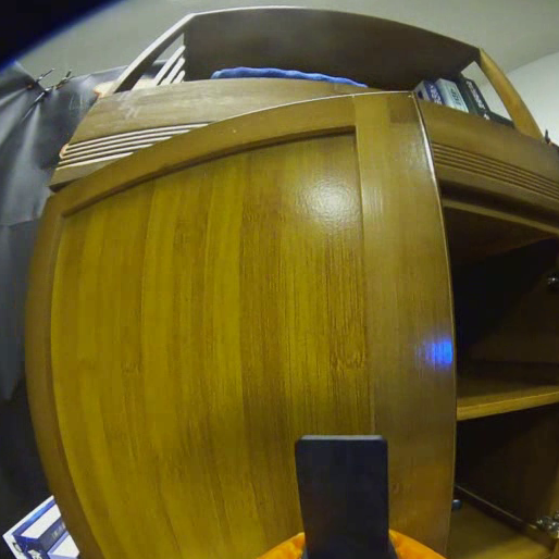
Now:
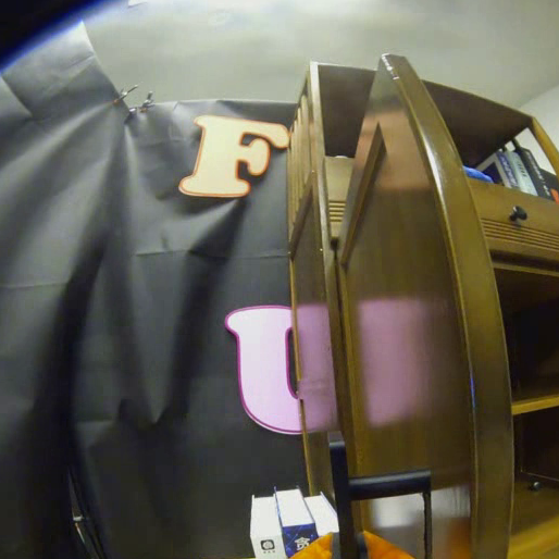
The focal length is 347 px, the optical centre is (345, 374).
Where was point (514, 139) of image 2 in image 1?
[458, 72]
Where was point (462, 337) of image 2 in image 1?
moved
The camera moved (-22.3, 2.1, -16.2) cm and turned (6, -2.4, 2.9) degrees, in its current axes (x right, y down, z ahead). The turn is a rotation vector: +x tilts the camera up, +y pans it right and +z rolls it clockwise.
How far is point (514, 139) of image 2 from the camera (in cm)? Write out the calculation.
In image 1: (458, 72)
Lens distortion: too large to triangulate
Depth ≈ 64.0 cm
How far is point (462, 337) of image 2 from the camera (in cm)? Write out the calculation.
In image 1: it moved, so can't triangulate
Depth ≈ 11.3 cm
